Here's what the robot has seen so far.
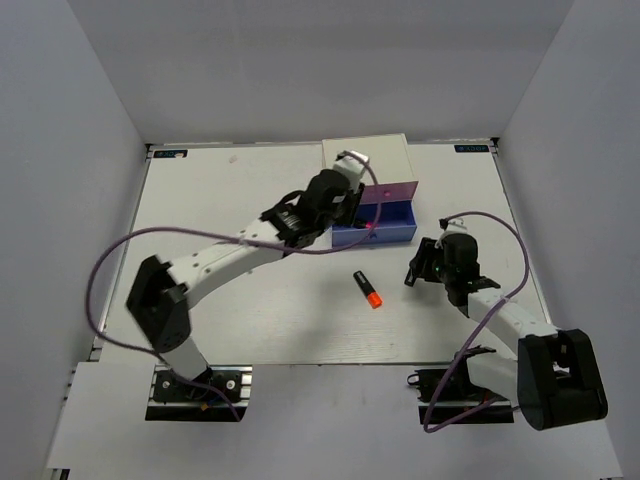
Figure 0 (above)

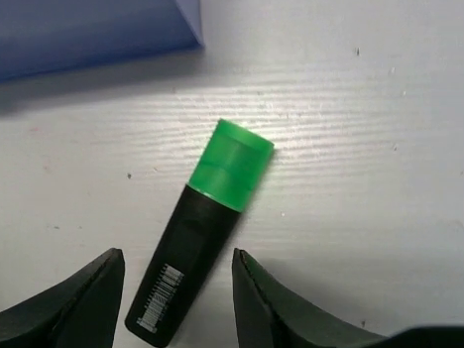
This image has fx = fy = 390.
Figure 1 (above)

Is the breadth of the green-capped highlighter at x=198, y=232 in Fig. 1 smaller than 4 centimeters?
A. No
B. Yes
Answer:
B
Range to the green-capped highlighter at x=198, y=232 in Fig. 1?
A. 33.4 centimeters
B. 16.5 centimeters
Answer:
B
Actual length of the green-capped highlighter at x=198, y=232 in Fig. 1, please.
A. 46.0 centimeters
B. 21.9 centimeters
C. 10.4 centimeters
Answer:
C
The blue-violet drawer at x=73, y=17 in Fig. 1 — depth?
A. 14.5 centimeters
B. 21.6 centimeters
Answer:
A
